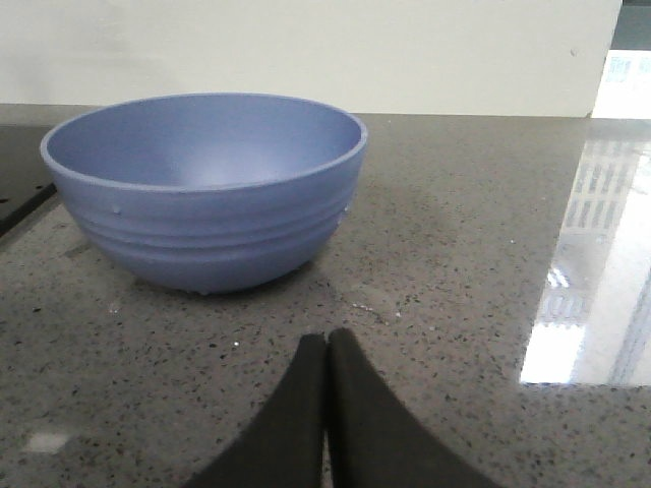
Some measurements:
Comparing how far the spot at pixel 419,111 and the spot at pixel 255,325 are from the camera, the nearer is the spot at pixel 255,325.
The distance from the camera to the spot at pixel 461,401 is 0.191 m.
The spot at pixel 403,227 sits 0.316 m from the camera.
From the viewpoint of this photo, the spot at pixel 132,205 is 0.181 m away.
